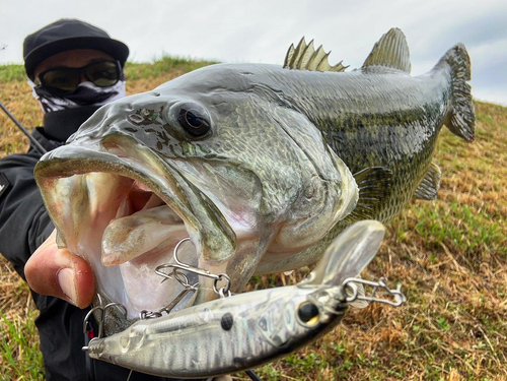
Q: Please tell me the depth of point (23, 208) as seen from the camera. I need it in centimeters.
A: 72.9 centimeters
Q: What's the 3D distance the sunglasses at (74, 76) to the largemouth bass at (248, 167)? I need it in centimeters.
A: 58.4 centimeters
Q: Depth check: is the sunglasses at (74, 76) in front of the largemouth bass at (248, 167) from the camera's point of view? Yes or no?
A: No
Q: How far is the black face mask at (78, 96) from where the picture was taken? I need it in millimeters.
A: 961 millimeters
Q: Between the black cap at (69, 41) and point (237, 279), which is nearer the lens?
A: Point (237, 279)
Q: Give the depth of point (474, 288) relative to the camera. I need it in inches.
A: 42.0 inches
